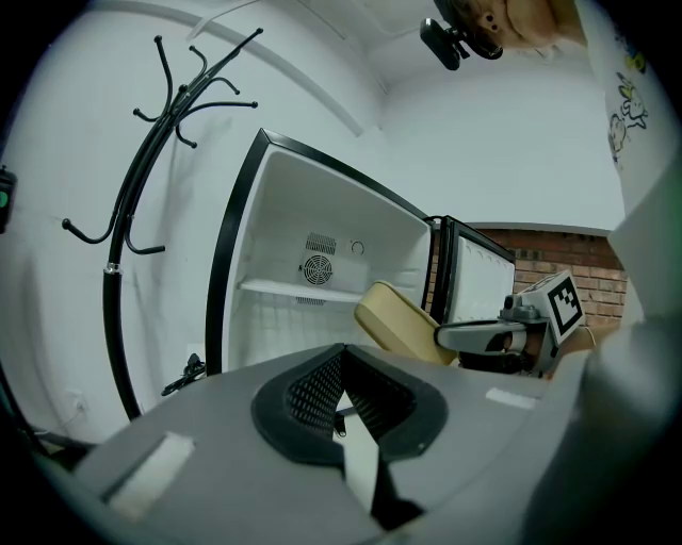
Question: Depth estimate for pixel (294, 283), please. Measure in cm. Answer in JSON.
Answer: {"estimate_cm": 41.0}

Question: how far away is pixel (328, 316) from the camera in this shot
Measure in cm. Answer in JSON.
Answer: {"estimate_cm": 46.6}

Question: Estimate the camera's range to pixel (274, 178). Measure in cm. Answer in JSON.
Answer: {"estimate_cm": 23.7}

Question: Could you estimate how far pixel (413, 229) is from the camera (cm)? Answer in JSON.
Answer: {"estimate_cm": 36.8}

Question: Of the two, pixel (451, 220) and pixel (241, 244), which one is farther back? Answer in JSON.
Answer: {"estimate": "pixel (451, 220)"}

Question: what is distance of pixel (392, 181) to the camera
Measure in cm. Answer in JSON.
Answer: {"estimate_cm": 97.9}

